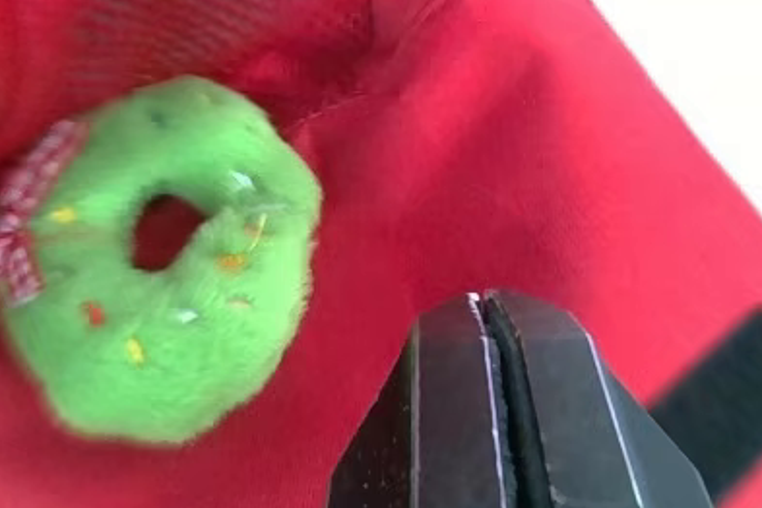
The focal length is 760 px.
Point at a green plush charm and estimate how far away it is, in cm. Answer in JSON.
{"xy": [138, 353], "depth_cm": 11.9}
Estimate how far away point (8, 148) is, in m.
0.133
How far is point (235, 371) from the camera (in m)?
0.122
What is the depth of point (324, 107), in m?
0.167
